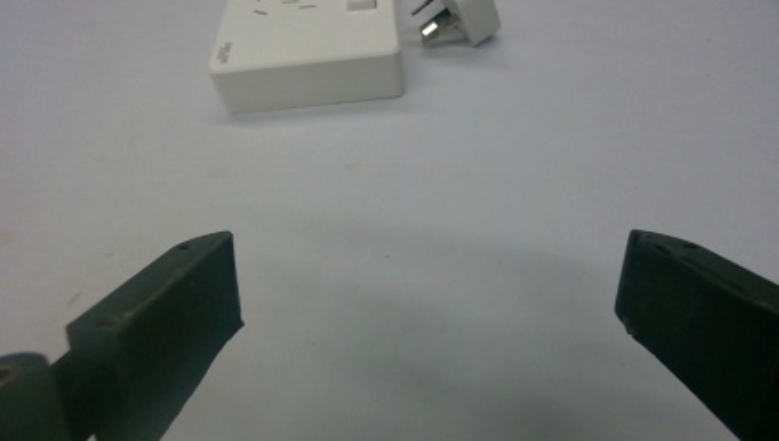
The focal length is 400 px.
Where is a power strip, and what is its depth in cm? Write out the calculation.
Position in the image: (307, 52)
Endpoints: (212, 58), (397, 42)
Size in pixels = √((397 − 212)² + (58 − 42)²) = 186 px
Real size ≈ 8.4 cm
Distance = focal length × real size / size in pixels = 400 × 8.4 / 186 = 18.1 cm
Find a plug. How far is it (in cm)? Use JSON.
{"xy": [471, 19], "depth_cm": 18.8}
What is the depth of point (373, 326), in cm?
13.1
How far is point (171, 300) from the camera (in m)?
0.07
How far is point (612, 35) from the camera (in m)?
0.20
